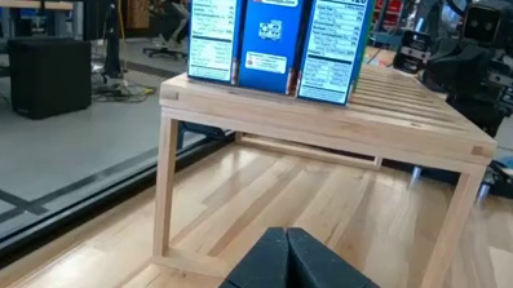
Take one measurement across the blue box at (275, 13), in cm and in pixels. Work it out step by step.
Physical size ≈ 4.4 cm
Edges: (246, 9), (303, 17)
Size in pixels = √((303 − 246)² + (17 − 9)²) = 58 px
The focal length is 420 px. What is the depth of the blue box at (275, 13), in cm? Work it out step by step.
Depth = focal length × physical size / size in pixels = 420 × 4.4 / 58 = 31.9 cm
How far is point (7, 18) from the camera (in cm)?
353.8
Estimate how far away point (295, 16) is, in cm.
31.1
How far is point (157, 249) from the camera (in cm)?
38.8
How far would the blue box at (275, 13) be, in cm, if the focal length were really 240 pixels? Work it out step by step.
Depth = focal length × physical size / size in pixels = 240 × 4.4 / 58 = 18.2 cm
